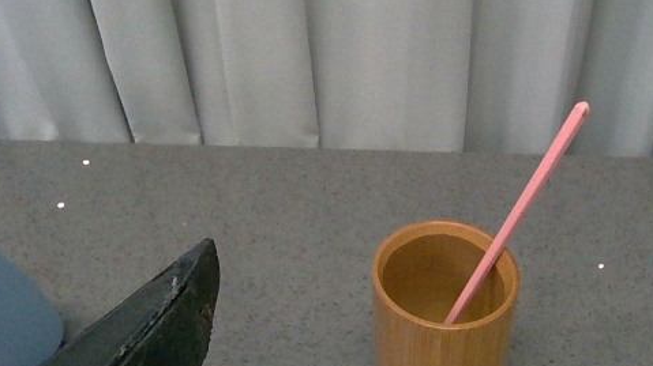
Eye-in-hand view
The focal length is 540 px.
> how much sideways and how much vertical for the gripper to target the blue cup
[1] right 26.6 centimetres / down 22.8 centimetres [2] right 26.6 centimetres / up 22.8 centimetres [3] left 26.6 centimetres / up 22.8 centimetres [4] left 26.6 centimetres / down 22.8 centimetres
4
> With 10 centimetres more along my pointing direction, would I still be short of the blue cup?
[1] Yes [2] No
1
